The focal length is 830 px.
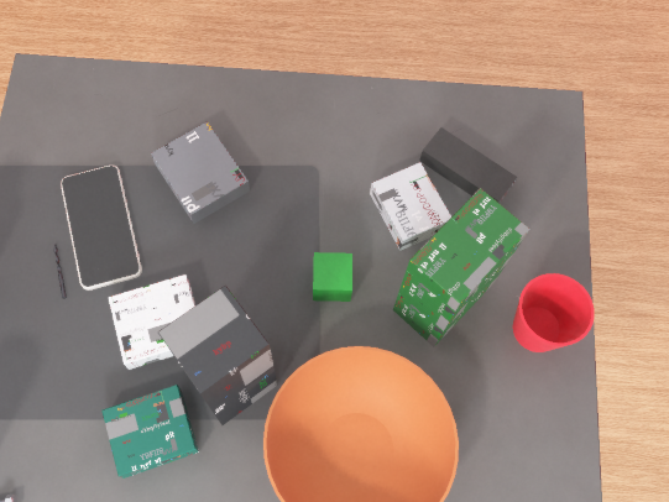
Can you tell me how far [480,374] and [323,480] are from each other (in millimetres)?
203

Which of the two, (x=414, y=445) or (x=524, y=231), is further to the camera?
(x=414, y=445)

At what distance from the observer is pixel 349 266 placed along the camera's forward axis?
0.89 metres

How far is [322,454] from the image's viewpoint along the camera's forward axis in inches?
33.97

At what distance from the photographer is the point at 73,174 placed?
958mm

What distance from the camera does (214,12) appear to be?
1826 millimetres

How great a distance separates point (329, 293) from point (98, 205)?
288 mm

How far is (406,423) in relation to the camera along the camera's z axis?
34.20 inches

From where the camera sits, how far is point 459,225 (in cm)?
77.5

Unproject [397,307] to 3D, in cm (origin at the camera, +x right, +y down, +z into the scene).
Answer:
(6.8, 6.1, 90.1)

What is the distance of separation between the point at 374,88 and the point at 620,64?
0.99 m

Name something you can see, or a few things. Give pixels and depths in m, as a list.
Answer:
- box (409, 205): 0.931 m
- block (333, 277): 0.888 m

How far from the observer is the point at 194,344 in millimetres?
709

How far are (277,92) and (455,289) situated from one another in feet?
1.28

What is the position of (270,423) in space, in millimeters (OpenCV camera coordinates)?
(-63, 168, 813)

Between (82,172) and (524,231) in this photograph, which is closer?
(524,231)

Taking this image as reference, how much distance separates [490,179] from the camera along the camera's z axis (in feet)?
3.12

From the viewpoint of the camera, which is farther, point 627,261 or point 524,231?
point 627,261
